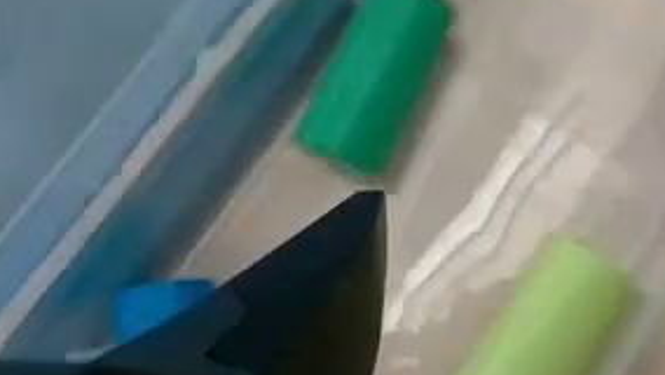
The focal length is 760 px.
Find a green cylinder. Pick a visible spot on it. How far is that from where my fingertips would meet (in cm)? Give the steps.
Where the fingertips would meet: at (517, 231), depth ≈ 11.0 cm
Green cylinder: at (389, 48), depth ≈ 23.7 cm
Ahead = object depth - fingertip depth = 23.7 - 11.0 = 12.7 cm
Right of the fingertips ≈ -2.8 cm
Down from the fingertips ≈ -3.5 cm
Straight-line distance = √(ahead² + right² + down²) = √(12.7² + (-2.8)² + (-3.5)²) = 13.5 cm
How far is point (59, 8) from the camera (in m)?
1.305
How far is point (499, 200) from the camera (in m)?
0.249
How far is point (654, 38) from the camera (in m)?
0.260
